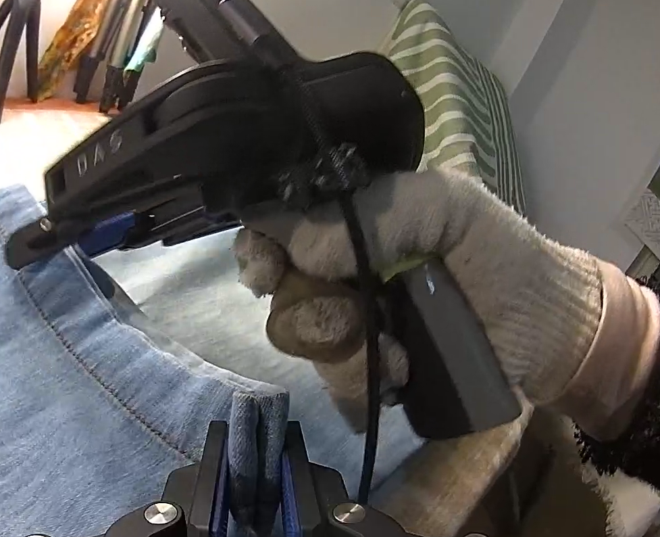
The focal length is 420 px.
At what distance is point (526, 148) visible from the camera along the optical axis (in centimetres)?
122.3

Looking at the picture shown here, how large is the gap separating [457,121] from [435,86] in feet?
0.256

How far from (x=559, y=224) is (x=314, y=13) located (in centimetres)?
98.5

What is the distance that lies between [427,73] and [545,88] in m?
0.667

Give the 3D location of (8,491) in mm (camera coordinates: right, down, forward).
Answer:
(-112, 77, 99)

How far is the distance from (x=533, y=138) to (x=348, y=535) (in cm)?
140.9

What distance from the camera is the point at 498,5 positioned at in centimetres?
86.4

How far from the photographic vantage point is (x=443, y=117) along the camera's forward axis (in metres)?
0.693

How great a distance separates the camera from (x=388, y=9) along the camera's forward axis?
0.718m

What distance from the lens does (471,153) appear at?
26.99 inches

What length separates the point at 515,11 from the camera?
914mm

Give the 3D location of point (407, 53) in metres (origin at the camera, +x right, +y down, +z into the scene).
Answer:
(0.162, -0.412, 0.719)

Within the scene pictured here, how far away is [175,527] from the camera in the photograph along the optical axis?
2.58 inches

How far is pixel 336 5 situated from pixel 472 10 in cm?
41.5

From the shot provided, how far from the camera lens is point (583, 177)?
1141 millimetres

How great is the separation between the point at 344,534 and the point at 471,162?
27.36 inches

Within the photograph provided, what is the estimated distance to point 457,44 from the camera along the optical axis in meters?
0.754

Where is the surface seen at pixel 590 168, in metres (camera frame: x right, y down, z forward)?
(0.843, -0.342, 1.120)
